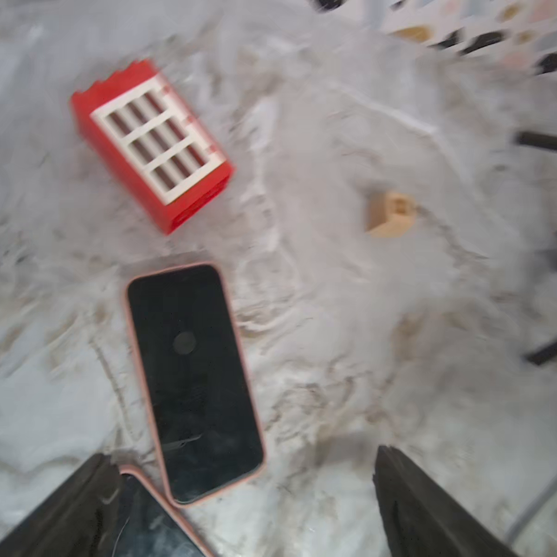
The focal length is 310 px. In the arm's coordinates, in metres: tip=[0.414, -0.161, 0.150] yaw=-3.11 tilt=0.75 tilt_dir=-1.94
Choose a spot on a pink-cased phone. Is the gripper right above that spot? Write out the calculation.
Pink-cased phone: at (136, 351)
Where the gripper would land: (182, 409)
Gap right in the picture ≈ -0.033 m
Gap up in the picture ≈ 0.036 m
Picture right, in the arm's axes = (cos(yaw), sin(yaw)) = (cos(-3.11), sin(-3.11)) = (-1.000, -0.032)
Picture up, in the arm's axes = (-sin(yaw), cos(yaw)) = (0.032, -1.000)
Move = gap right * picture right + gap up * picture up = -0.033 * (-1.000, -0.032) + 0.036 * (0.032, -1.000) = (0.034, -0.035) m
Goal = tip + move = (0.414, -0.161) + (0.034, -0.035) = (0.448, -0.196) m
Distance to move = sqrt(0.034^2 + (-0.035)^2) = 0.049 m
Lined up (within 0.02 m)? 0.049 >= 0.02, so no
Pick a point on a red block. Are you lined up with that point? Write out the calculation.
Red block: at (157, 147)
Where the gripper would land: (182, 409)
Gap right in the picture ≈ -0.028 m
Gap up in the picture ≈ 0.161 m
Picture right, in the arm's axes = (cos(yaw), sin(yaw)) = (cos(-3.11), sin(-3.11)) = (-1.000, -0.032)
Picture up, in the arm's axes = (-sin(yaw), cos(yaw)) = (0.032, -1.000)
Move = gap right * picture right + gap up * picture up = -0.028 * (-1.000, -0.032) + 0.161 * (0.032, -1.000) = (0.033, -0.160) m
Goal = tip + move = (0.414, -0.161) + (0.033, -0.160) = (0.447, -0.321) m
Distance to move = sqrt(0.033^2 + (-0.160)^2) = 0.163 m
Lined up (within 0.02 m)? 0.163 >= 0.02, so no
